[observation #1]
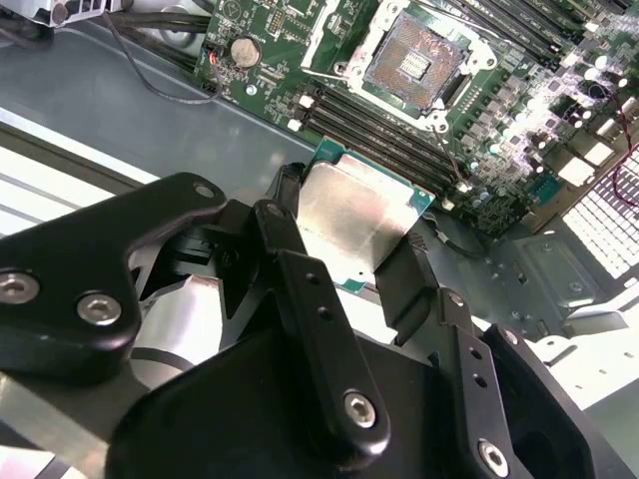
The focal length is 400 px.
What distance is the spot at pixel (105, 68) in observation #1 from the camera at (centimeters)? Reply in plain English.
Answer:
The distance between the lens and the spot at pixel (105, 68) in observation #1 is 25.6 centimetres.
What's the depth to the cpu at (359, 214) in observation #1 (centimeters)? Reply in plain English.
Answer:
From the lens, the cpu at (359, 214) in observation #1 is about 15.1 centimetres away.
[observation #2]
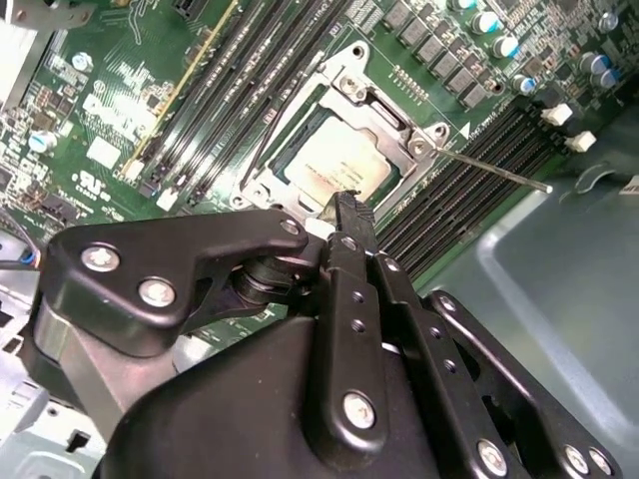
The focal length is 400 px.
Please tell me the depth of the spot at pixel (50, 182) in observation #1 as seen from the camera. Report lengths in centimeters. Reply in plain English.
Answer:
The camera's distance to the spot at pixel (50, 182) in observation #1 comes out to 28.9 centimetres.
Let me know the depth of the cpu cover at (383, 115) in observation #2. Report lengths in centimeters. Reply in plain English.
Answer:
The cpu cover at (383, 115) in observation #2 has a depth from the camera of 18.6 centimetres.
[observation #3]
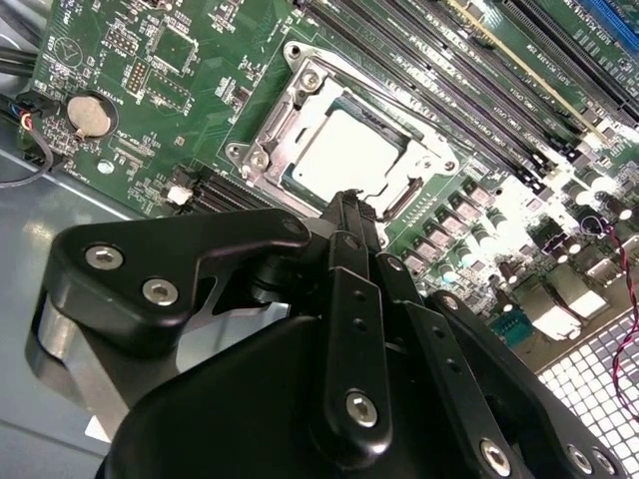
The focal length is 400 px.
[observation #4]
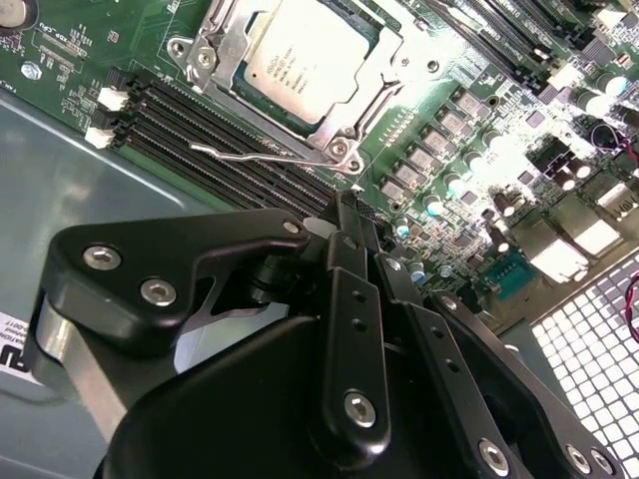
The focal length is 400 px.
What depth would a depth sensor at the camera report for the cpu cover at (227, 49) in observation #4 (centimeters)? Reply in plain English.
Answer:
Seen from the camera, the cpu cover at (227, 49) in observation #4 lies at a depth of 16.1 centimetres.
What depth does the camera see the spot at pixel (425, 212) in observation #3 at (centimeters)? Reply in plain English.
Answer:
The scene depth at the spot at pixel (425, 212) in observation #3 is 21.5 centimetres.
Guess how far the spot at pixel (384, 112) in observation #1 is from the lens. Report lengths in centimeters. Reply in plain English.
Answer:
The camera's distance to the spot at pixel (384, 112) in observation #1 comes out to 30.9 centimetres.
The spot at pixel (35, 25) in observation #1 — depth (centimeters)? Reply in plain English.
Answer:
From the look of it, the spot at pixel (35, 25) in observation #1 is 22.6 centimetres from the camera.
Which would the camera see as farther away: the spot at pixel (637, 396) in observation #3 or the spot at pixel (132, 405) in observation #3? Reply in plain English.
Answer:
In terms of distance to the camera, between the spot at pixel (637, 396) in observation #3 and the spot at pixel (132, 405) in observation #3 the larger belongs to the spot at pixel (637, 396) in observation #3.
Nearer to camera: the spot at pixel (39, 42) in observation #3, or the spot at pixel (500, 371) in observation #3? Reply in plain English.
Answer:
Checking the spot at pixel (39, 42) in observation #3 against the spot at pixel (500, 371) in observation #3, the one with less depth is the spot at pixel (500, 371) in observation #3.
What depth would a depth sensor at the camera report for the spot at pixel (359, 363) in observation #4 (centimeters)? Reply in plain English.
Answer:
The z-distance from the camera to the spot at pixel (359, 363) in observation #4 is 7.5 centimetres.
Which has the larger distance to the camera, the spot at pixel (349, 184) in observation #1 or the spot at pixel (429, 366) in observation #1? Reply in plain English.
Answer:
Of the spot at pixel (349, 184) in observation #1 and the spot at pixel (429, 366) in observation #1, the more distant from the viewpoint is the spot at pixel (349, 184) in observation #1.
